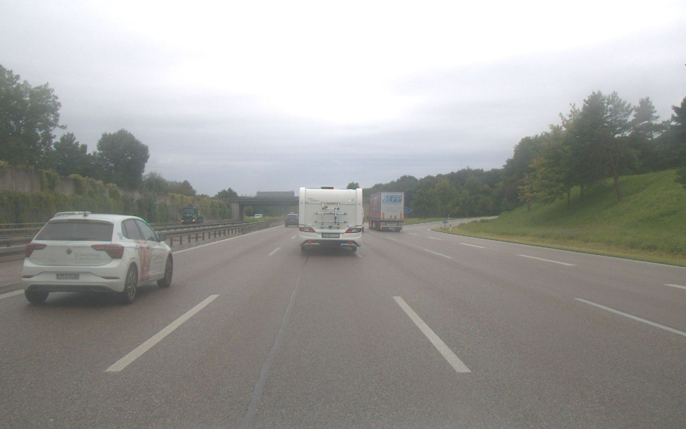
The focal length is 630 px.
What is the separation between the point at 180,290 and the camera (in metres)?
12.7

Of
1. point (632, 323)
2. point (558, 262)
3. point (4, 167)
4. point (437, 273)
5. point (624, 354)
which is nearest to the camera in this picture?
point (624, 354)

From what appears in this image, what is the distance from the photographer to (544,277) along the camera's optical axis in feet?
53.8

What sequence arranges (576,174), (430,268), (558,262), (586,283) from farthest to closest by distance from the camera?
(576,174) > (558,262) > (430,268) > (586,283)

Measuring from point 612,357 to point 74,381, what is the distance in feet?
18.4

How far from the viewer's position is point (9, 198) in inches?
2223

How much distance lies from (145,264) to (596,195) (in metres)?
65.1

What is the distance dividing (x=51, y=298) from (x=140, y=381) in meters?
3.18

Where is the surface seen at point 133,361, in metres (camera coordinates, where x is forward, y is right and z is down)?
(6.58, -2.19, 1.46)

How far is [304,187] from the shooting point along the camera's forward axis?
23.2 m

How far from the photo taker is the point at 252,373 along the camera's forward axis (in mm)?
6134

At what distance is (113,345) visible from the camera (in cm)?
728

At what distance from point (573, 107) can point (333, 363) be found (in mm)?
69448

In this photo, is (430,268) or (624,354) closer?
(624,354)

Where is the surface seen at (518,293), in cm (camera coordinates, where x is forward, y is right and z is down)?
(1293, 358, 153)

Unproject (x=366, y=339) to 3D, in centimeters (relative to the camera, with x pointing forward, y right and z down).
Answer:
(795, 29, 149)

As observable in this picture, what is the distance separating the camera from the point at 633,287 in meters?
14.4

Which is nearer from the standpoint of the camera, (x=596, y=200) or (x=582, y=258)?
(x=582, y=258)

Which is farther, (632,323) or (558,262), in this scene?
(558,262)

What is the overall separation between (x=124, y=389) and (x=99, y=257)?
409cm

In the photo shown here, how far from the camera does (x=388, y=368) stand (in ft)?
20.8

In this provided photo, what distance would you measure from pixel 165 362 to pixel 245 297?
5.27 metres

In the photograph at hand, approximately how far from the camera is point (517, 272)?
1782 centimetres
